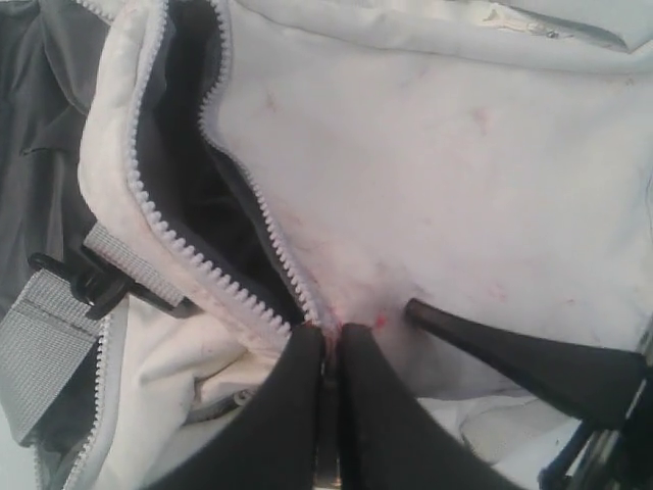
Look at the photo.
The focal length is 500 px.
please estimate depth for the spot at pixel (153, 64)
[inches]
Looks like 7.8 in.
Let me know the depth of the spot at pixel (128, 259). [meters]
I'd estimate 0.203 m.
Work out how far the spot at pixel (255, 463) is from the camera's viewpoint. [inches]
Looks like 2.5 in.
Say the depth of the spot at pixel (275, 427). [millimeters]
The depth is 74 mm.
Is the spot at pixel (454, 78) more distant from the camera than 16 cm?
Yes.
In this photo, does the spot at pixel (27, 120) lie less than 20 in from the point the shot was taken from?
Yes.
